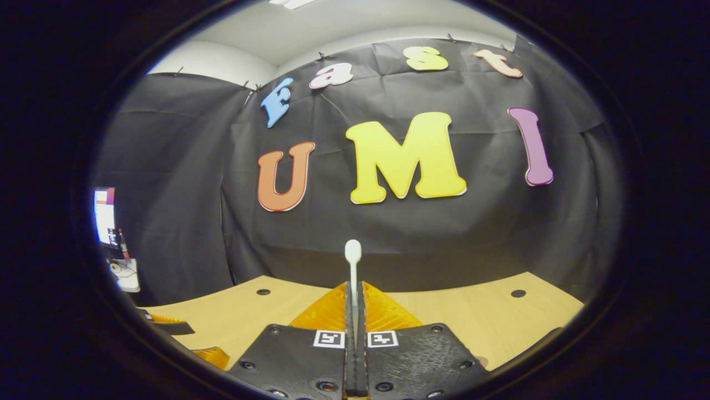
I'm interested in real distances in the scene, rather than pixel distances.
The vector from the spot at (366, 137) to the spot at (386, 173) has a length of 0.165 meters.
The vector from the spot at (295, 138) to the spot at (307, 91) has a length of 0.328 meters.
The vector from the spot at (371, 305) to the spot at (230, 170) has a length of 1.078 meters.
From the lens, the spot at (230, 170) is about 0.827 meters away.
The spot at (371, 305) sits 0.101 meters from the camera.
Seen from the camera, of the spot at (295, 138) and the spot at (386, 173) the further one is the spot at (295, 138).
